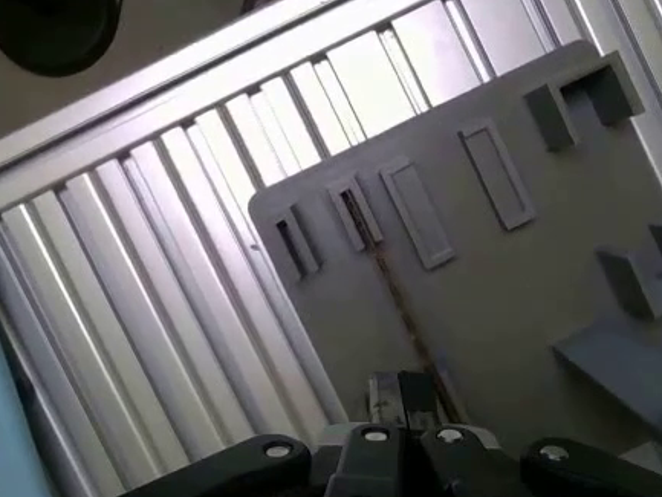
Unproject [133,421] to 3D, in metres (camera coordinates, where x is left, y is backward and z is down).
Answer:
(0.110, -0.345, 0.096)

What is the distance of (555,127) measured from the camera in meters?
0.29

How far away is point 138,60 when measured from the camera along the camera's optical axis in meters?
1.12

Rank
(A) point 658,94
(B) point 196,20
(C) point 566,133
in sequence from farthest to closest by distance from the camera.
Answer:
(B) point 196,20
(A) point 658,94
(C) point 566,133

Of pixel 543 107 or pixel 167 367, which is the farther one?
pixel 167 367

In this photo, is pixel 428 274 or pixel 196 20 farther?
pixel 196 20

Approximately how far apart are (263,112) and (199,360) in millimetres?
141

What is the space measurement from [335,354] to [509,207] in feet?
0.40

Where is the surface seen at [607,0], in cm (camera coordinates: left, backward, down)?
(-15.3, -31.9, -13.7)

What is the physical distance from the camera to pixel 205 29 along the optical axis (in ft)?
3.64

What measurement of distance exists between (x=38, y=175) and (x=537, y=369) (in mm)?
293

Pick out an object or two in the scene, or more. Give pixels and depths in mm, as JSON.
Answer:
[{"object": "grey tray", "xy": [532, 279], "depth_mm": 324}]

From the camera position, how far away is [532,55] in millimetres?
319

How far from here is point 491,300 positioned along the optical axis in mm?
326

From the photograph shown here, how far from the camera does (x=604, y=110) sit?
306 millimetres

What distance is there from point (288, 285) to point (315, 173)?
0.203 ft

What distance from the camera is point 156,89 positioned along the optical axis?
327 millimetres

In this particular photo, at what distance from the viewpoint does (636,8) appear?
316 millimetres
